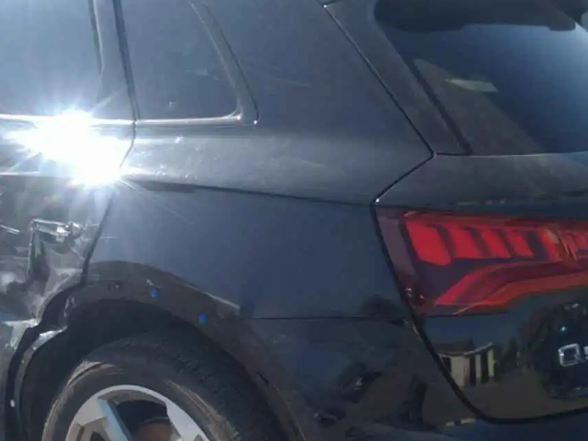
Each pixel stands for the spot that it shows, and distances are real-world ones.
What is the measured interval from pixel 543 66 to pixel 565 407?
36.4 inches

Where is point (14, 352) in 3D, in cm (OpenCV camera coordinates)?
(-80, 38, 292)

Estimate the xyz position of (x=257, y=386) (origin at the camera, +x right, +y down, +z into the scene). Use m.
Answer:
(-0.09, 0.39, 2.45)

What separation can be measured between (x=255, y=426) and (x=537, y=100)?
1047 mm

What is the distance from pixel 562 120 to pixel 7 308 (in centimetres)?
159

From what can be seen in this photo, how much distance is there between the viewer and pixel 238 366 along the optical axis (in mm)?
2514

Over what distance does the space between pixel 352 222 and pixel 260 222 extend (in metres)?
0.24

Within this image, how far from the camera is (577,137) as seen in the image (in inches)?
102

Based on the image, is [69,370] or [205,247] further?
[69,370]

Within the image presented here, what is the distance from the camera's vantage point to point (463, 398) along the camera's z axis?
2.24m

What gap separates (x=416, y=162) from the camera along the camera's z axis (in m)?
2.35

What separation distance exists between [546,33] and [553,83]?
10.6 inches

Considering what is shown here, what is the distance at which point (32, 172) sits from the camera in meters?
2.87

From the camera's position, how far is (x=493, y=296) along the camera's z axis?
7.33 ft

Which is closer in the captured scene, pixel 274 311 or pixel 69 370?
pixel 274 311

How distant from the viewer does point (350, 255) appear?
90.6 inches

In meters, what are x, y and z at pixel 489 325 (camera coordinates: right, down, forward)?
(0.41, 0.22, 2.24)

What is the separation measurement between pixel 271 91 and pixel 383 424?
857 millimetres

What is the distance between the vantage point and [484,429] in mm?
2246

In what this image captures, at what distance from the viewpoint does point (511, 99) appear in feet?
8.45
